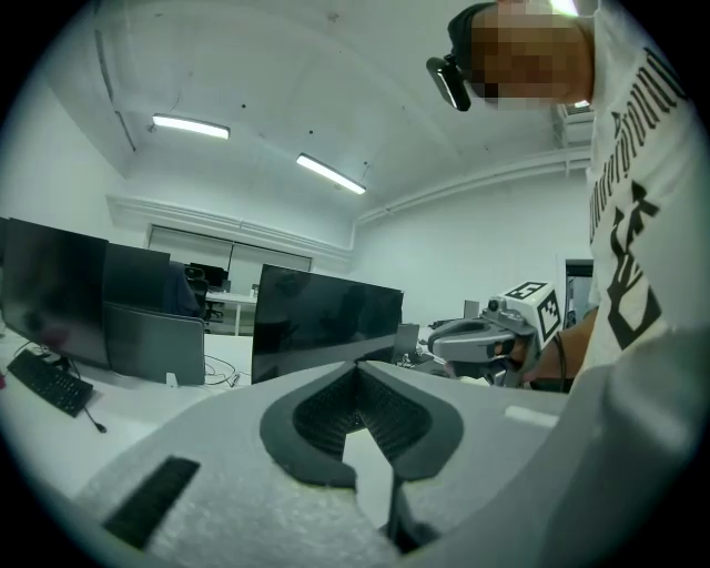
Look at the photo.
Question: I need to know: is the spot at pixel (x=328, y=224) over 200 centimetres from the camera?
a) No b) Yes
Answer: b

